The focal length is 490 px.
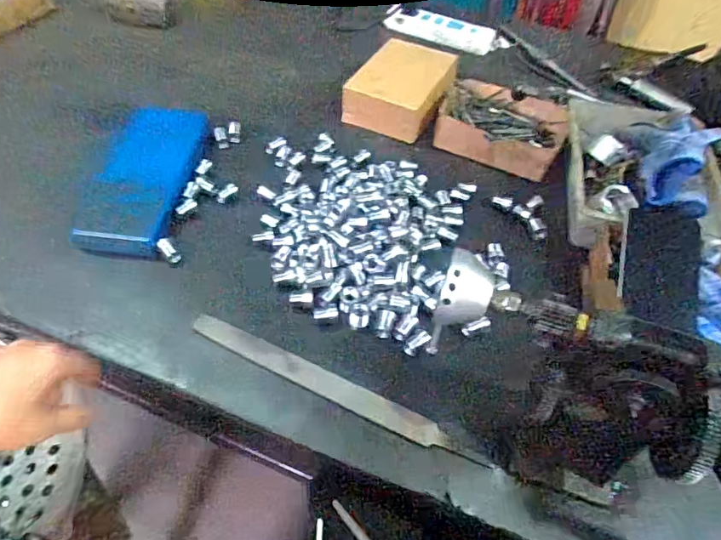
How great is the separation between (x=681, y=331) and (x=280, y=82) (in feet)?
2.339

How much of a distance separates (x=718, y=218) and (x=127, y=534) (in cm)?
98.9

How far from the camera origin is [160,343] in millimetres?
470

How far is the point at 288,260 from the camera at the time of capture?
1.735 ft

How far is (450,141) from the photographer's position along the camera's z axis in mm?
698

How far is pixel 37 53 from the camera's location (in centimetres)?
80.8

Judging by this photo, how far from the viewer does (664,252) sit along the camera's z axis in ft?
1.793

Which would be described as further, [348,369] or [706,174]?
[706,174]

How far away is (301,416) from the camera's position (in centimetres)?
44.2

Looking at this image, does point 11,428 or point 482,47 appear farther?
point 482,47

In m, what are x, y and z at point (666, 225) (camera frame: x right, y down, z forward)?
(0.344, -0.050, 0.557)

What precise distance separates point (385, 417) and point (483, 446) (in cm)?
9.0

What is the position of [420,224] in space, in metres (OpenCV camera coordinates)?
(0.072, -0.055, 0.586)

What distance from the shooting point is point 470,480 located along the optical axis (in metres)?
0.416

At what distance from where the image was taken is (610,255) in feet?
1.767

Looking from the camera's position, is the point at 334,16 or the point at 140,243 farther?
the point at 334,16

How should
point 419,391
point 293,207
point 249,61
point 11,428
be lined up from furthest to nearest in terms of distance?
point 249,61 > point 293,207 > point 419,391 > point 11,428

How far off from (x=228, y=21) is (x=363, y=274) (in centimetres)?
64.1

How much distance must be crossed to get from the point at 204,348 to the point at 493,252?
13.19 inches

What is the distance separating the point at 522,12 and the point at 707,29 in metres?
0.441

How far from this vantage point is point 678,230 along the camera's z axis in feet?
1.786

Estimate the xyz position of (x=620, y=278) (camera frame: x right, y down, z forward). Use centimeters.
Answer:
(27.2, 0.9, 52.0)

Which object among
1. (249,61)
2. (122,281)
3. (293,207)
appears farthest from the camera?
(249,61)
